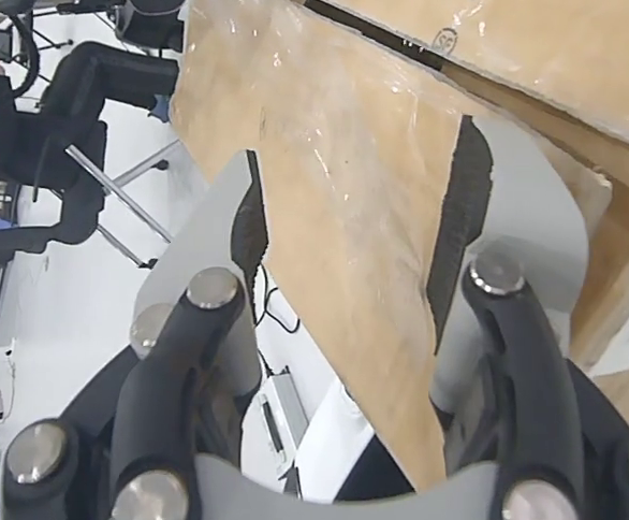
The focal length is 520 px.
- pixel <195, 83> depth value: 12.6 in.
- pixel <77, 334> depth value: 126.3 in.
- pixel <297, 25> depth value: 8.4 in.
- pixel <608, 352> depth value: 5.5 in.
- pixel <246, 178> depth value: 4.5 in.
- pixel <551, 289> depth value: 3.4 in.
